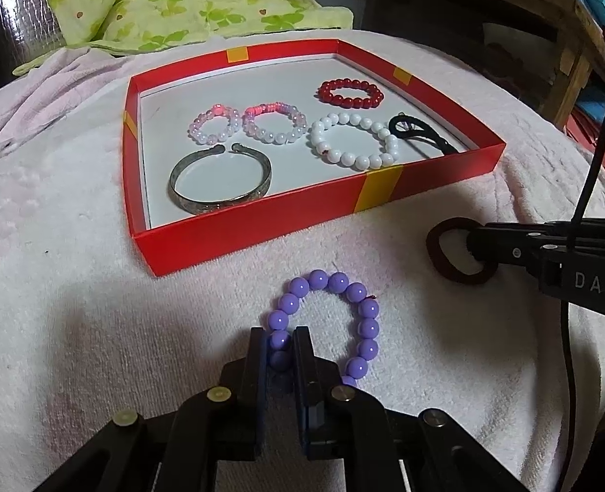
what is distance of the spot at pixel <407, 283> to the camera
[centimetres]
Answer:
Roughly 14.4 cm
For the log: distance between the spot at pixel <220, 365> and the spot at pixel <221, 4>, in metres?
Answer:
Roughly 0.793 m
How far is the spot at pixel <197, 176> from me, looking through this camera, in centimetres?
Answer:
Roughly 18.0 cm
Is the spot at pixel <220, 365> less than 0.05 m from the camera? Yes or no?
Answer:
No
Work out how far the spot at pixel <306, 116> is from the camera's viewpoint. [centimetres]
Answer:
Roughly 23.1 cm
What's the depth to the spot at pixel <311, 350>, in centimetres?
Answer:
Roughly 9.9 cm
